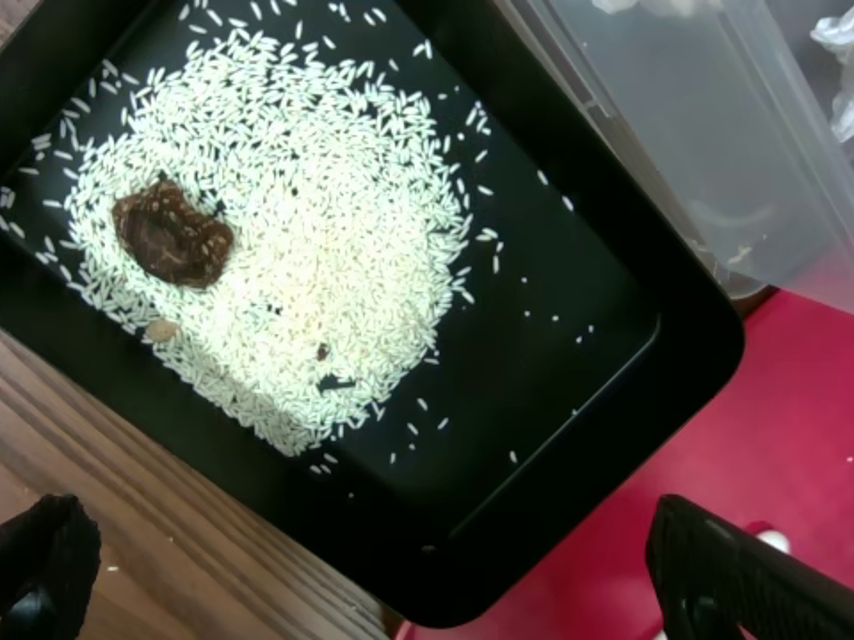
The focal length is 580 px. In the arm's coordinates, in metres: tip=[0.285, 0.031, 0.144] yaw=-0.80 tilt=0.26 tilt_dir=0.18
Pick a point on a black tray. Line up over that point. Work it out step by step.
Black tray: pixel (436, 523)
Spot straight below the gripper: (319, 315)
Gap right in the image ≈ 0.056 m
Gap up in the image ≈ -0.107 m
Image right, in the arm's axes = (cos(yaw), sin(yaw)) = (cos(-0.80), sin(-0.80)) = (0.697, -0.717)
Image up, in the arm's axes = (-sin(yaw), cos(yaw)) = (0.717, 0.697)
Move = gap right × image right + gap up × image up = 0.056 × (0.697, -0.717) + (-0.107) × (0.717, 0.697) = (-0.038, -0.115) m
Target = tip + move = (0.285, 0.031) + (-0.038, -0.115) = (0.247, -0.084) m
Distance to move = √((-0.038)² + (-0.115)²) = 0.121 m
Lined up already (within 0.02 m)? 0.121 ≥ 0.02, so no
